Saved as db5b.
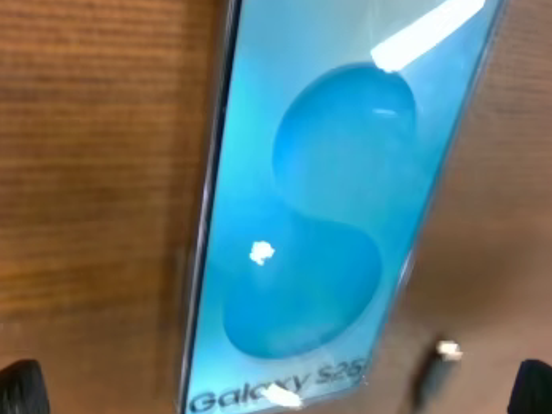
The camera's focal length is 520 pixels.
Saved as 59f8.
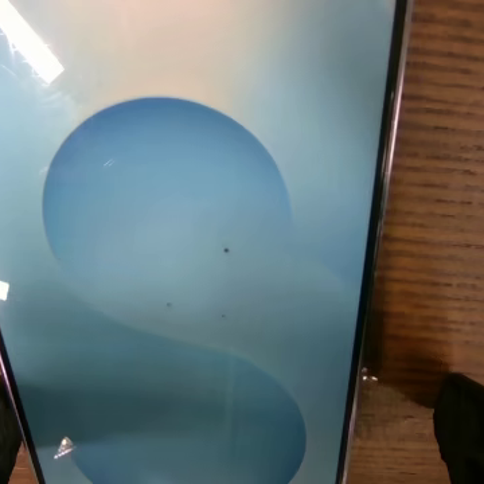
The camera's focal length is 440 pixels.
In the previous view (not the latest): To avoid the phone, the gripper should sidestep left.
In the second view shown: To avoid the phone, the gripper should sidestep right.
